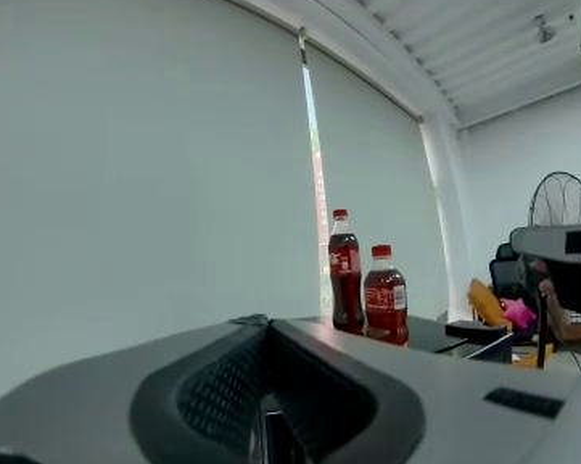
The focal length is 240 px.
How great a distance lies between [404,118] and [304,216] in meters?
1.791

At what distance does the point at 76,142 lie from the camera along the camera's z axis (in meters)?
0.502

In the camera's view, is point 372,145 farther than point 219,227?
Yes

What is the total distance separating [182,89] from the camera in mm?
727

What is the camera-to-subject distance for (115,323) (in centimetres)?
54.7

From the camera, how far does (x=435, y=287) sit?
194.2cm

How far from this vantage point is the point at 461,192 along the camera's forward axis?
2.216 m

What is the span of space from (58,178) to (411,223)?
6.547 ft

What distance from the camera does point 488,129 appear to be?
2534 millimetres

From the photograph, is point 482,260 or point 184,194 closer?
point 184,194

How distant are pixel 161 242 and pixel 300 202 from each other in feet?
1.925

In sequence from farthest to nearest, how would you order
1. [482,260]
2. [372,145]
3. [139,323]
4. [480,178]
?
1. [480,178]
2. [482,260]
3. [372,145]
4. [139,323]

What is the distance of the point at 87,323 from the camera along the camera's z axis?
0.499m

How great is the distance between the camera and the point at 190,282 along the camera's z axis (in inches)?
27.59

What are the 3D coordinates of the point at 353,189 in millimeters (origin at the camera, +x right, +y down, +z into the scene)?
(347, -231, 1302)

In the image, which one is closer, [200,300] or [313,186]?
[200,300]

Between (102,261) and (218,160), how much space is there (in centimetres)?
49.5

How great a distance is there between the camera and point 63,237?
47.6 centimetres

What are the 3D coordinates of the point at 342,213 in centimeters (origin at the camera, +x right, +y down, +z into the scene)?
(10.3, -3.6, 47.8)

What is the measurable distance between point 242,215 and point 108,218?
0.433 metres

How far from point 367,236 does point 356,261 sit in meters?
0.937

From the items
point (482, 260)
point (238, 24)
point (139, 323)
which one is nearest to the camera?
point (139, 323)

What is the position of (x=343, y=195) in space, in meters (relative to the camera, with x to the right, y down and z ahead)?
(0.277, -0.185, 1.238)
